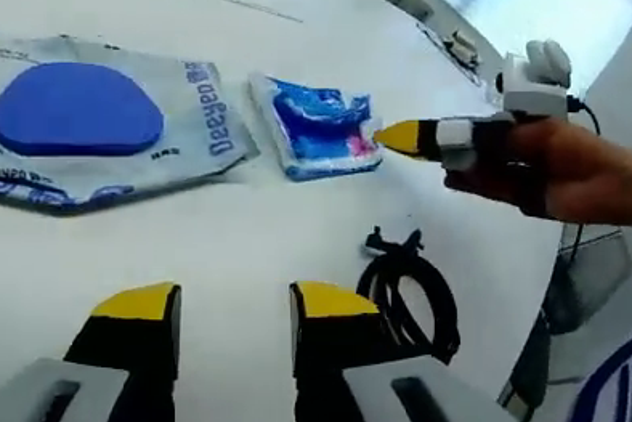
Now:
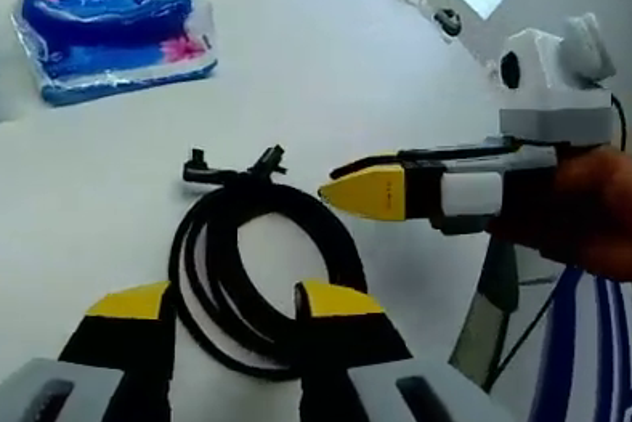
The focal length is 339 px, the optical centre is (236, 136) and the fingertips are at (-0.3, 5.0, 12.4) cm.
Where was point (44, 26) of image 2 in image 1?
[284, 117]
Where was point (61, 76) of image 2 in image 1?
[298, 159]
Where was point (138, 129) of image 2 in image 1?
[342, 206]
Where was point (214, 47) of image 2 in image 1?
[379, 147]
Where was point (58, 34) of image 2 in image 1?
[291, 124]
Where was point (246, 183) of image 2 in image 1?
[400, 252]
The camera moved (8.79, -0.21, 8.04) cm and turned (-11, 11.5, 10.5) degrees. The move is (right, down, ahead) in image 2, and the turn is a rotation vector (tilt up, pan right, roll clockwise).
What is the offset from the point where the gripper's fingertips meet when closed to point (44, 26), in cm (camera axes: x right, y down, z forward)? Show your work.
Match in image 1: (284, 117)
Lens distortion: too large to triangulate
Estimated depth ~ 16.6 cm
Right of the camera ~ -11.1 cm
Down from the camera ~ -6.4 cm
From the fingertips = (right, down, depth) - fingertips = (-11.1, -6.4, 16.6) - (-0.3, 5.0, 12.4) = (-10.8, -11.4, 4.2) cm
Would the fingertips close on that exact spot? no
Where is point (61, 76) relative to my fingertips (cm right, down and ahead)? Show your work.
Match in image 1: (298, 159)
Lens distortion: too large to triangulate
Estimated depth ~ 16.8 cm
Right of the camera ~ -9.7 cm
Down from the camera ~ -3.3 cm
From the fingertips = (right, down, depth) - fingertips = (-9.7, -3.3, 16.8) - (-0.3, 5.0, 12.4) = (-9.4, -8.3, 4.4) cm
Would the fingertips close on that exact spot? no
